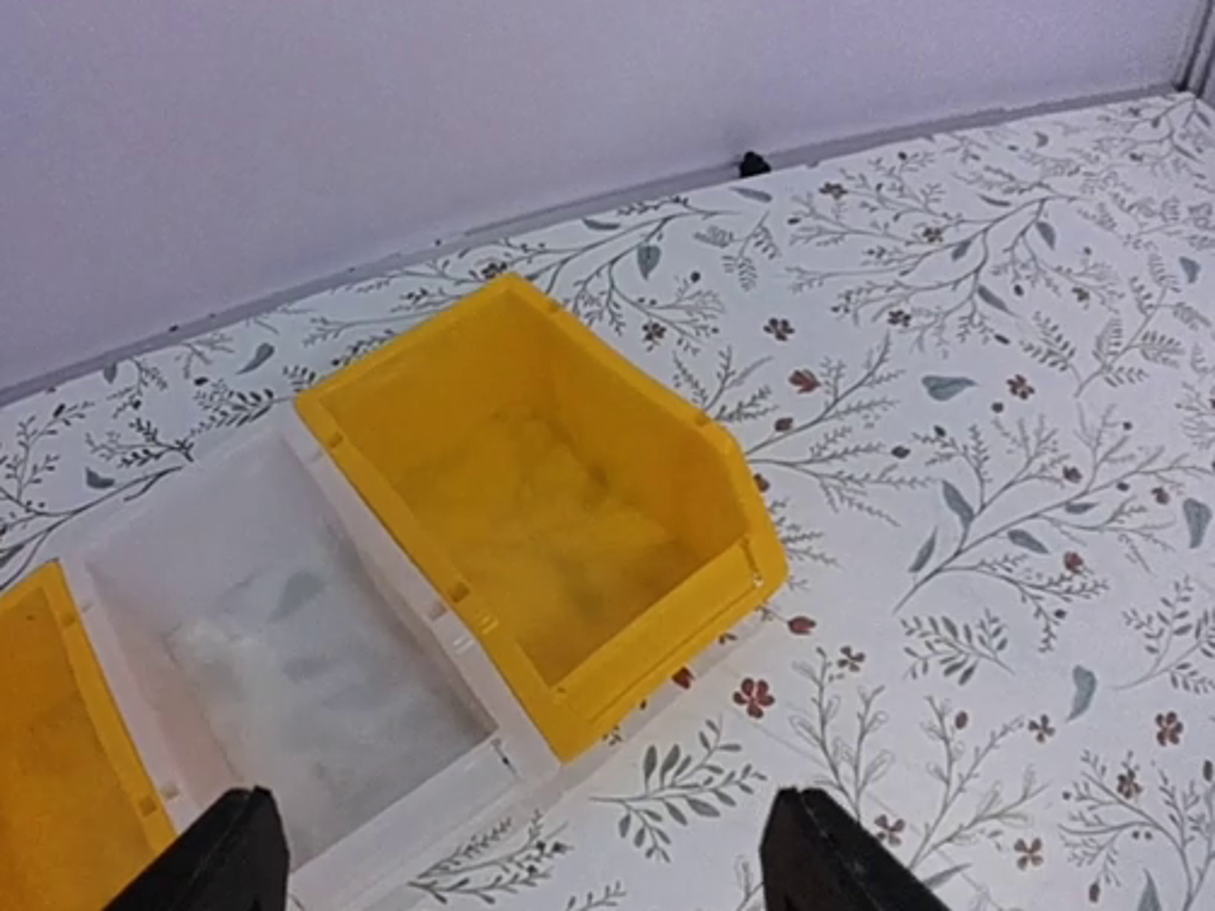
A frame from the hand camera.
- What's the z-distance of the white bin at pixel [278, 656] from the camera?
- 34.7 cm
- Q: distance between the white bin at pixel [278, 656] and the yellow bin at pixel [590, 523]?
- 15.4 cm
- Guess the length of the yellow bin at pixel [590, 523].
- 17.9 cm
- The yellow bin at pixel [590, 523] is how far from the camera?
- 37.4 cm
